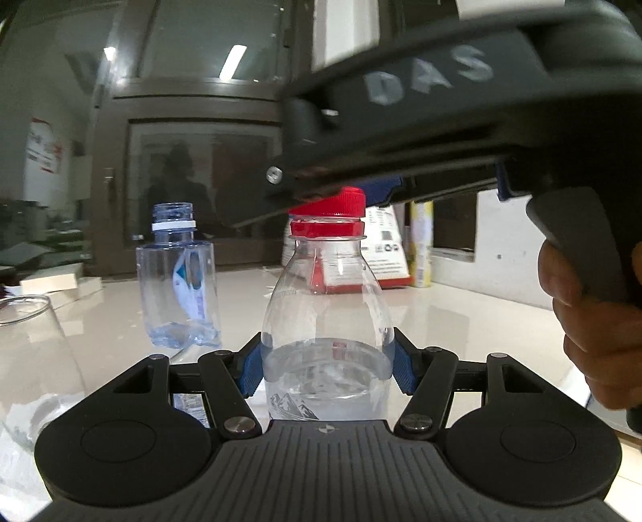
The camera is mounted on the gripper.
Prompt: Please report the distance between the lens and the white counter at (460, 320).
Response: 451 mm from the camera.

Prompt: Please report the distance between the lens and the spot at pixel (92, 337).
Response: 343 mm from the camera.

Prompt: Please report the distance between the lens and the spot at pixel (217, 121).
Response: 809 mm from the camera.

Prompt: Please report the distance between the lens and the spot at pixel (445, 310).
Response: 509 mm from the camera.

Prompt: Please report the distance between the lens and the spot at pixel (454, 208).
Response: 706 mm from the camera.

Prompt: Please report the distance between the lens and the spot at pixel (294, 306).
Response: 110 mm from the camera.

